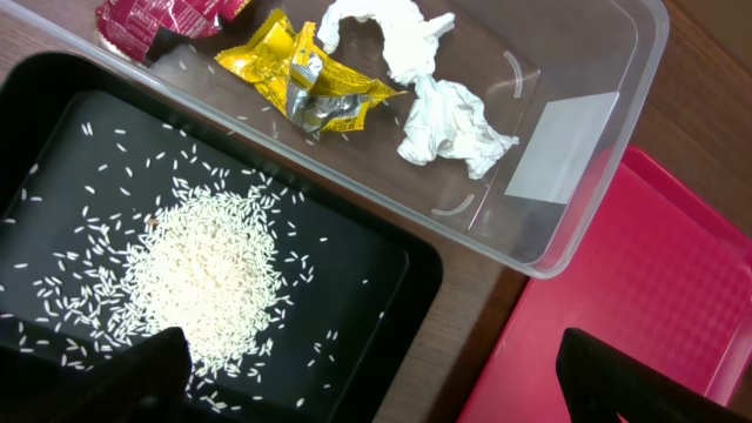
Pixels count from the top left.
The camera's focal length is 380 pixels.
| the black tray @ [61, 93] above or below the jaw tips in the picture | above |
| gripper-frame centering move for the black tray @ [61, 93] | left by 18.3 cm and up by 3.8 cm |
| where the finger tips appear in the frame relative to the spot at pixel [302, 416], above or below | above |
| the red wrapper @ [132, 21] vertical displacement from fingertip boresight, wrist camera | up by 7.5 cm |
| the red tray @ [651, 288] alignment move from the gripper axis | right by 27.3 cm and down by 16.1 cm |
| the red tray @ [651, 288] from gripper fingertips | 39.4 cm |
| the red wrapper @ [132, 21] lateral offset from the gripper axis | left by 13.9 cm |
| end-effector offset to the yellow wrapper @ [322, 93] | left by 3.4 cm, up by 3.4 cm and forward by 17.9 cm |
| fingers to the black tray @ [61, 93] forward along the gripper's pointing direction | 15.7 cm |
